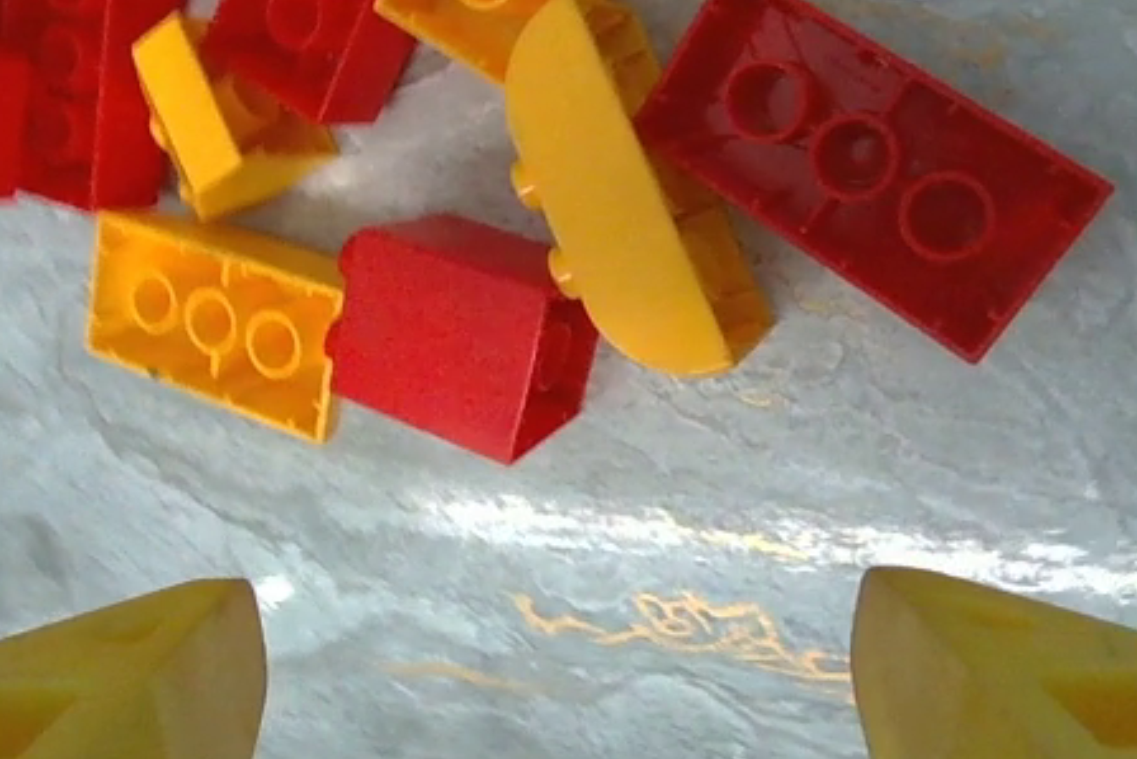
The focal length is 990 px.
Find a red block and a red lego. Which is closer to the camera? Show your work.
Red block: at (937, 206), depth ~ 14.7 cm
Red lego: at (295, 29), depth ~ 18.7 cm
Compare the depths: 14.7 < 18.7
Closer: red block
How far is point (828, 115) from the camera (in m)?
0.154
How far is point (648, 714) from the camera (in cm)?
19.7
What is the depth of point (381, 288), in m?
0.173
